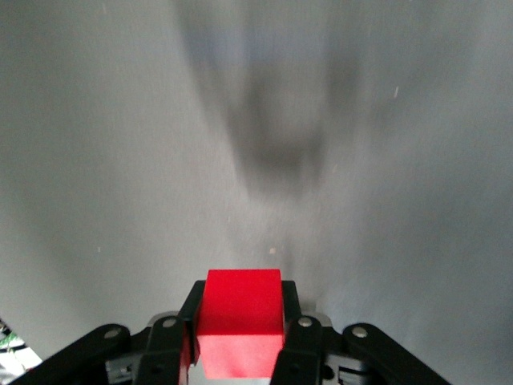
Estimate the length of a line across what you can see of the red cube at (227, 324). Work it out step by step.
True size ≈ 3.5 cm
Endpoints: (195, 324), (284, 324)
Apparent size = 284 − 195 = 89 px
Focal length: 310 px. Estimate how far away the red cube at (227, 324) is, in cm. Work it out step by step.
Distance from the camera = focal length × true size ÷ apparent size = 310 × 3.5 ÷ 89 = 12.2 cm
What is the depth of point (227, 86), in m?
0.164
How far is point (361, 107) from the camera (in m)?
0.162
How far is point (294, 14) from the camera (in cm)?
14.2
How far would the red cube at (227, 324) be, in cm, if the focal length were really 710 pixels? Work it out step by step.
Distance from the camera = focal length × true size ÷ apparent size = 710 × 3.5 ÷ 89 = 27.9 cm
